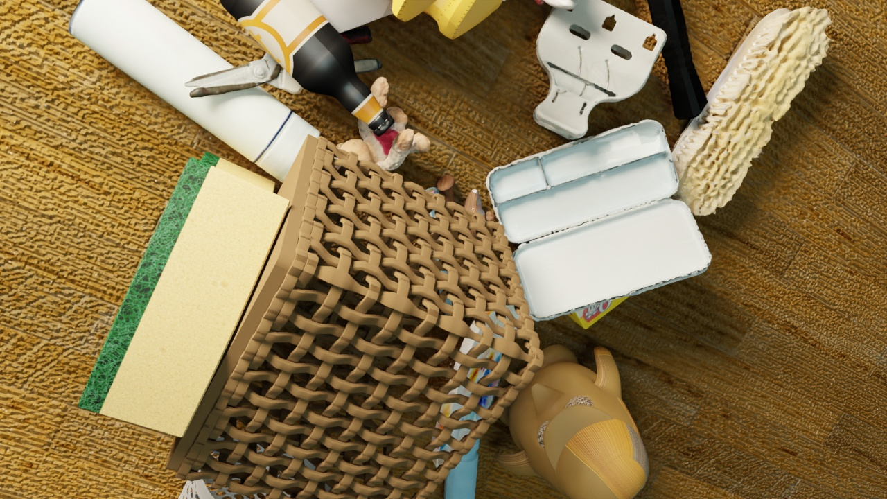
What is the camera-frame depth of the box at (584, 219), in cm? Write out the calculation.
Edges: (516, 269), (690, 210)
True span across the view ≈ 20.4 cm
Span in pixels = √((690 − 516)² + (269 − 210)²) = 184 px
Focal length ≈ 640 px
Depth = focal length × true span / span in pixels = 640 × 20.4 / 184 = 71.0 cm
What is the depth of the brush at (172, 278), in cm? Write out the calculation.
Edges: (244, 168), (130, 422)
True span across the view ≈ 24.4 cm
Span in pixels = √((244 − 130)² + (422 − 168)²) = 278 px
Depth = focal length × true span / span in pixels = 640 × 24.4 / 278 = 56.2 cm
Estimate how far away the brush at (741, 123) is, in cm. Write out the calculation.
Edges: (825, 9), (692, 211)
True span across the view ≈ 28.9 cm
Span in pixels = √((825 − 692)² + (211 − 9)²) = 242 px
Depth = focal length × true span / span in pixels = 640 × 28.9 / 242 = 76.4 cm
